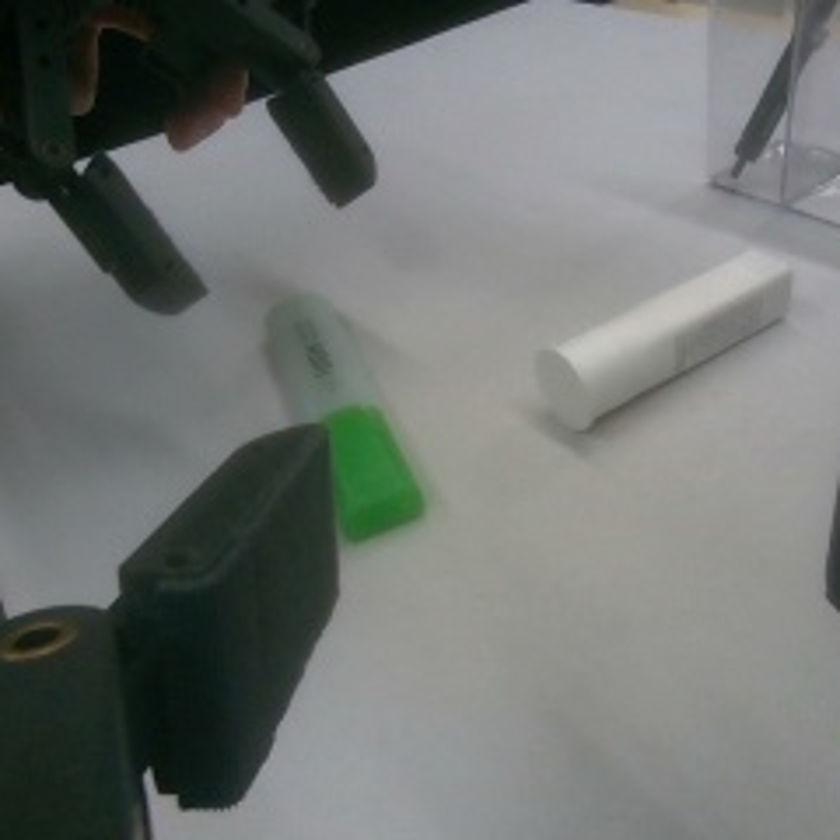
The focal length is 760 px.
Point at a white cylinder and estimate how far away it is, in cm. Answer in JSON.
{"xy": [670, 330], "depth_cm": 22.8}
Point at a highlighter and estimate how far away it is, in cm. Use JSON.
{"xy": [344, 411], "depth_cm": 22.9}
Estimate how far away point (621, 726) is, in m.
0.160
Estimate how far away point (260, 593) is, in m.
0.075
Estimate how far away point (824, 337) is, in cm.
24.8
